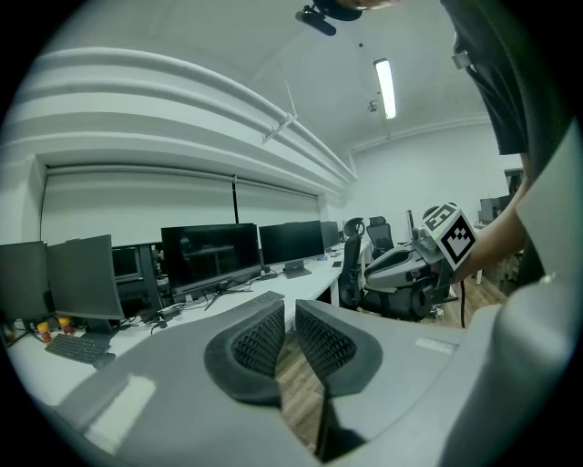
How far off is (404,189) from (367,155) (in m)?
1.141

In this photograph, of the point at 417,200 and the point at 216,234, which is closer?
the point at 216,234

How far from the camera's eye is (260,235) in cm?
107.3

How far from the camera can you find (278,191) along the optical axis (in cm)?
189.3

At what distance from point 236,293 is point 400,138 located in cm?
402.2

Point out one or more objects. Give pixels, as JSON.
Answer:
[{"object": "ceiling strip lamp", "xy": [385, 87]}]

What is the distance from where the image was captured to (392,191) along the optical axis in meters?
2.536

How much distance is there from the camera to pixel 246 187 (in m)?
1.496

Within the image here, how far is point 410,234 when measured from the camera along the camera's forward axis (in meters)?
2.235

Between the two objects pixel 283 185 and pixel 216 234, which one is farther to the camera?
pixel 283 185

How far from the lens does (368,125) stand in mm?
2229

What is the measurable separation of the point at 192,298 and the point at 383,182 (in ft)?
11.891

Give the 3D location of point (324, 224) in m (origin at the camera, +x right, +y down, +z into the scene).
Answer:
(0.389, -0.091, 1.581)

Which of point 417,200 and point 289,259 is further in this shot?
point 417,200

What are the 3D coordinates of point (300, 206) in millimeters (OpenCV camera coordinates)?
(143, -433, 2260)

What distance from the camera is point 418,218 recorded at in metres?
2.240

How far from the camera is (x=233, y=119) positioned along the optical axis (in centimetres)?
85.2

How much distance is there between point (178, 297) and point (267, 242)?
734 mm
